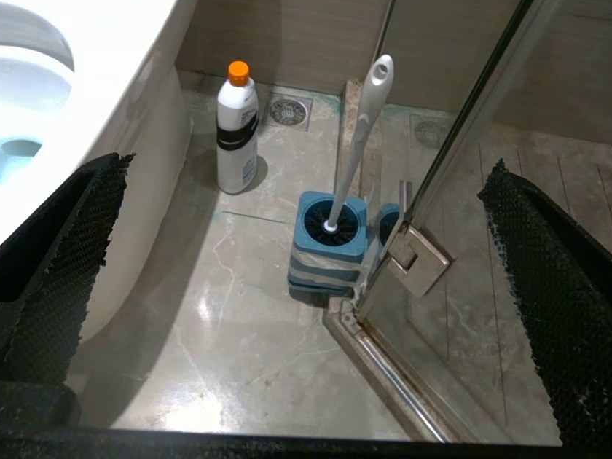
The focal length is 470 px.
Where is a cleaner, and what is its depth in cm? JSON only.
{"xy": [237, 100], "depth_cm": 72.0}
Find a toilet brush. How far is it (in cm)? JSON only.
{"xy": [331, 235], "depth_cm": 66.8}
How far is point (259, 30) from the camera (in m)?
0.966
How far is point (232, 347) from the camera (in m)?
0.726
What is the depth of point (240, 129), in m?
0.761
